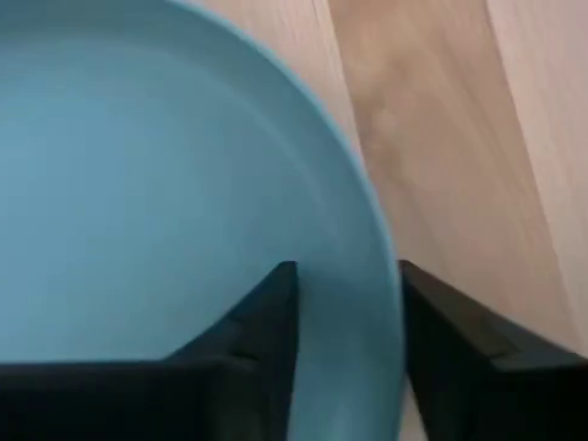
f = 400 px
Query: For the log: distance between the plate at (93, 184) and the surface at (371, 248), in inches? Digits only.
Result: 3.2
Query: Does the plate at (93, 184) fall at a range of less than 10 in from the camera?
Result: yes
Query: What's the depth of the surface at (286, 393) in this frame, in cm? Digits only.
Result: 8.6
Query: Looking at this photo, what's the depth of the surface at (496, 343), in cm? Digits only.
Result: 6.2
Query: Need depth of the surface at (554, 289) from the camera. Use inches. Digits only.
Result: 4.5
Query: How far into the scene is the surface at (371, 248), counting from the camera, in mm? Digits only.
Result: 105
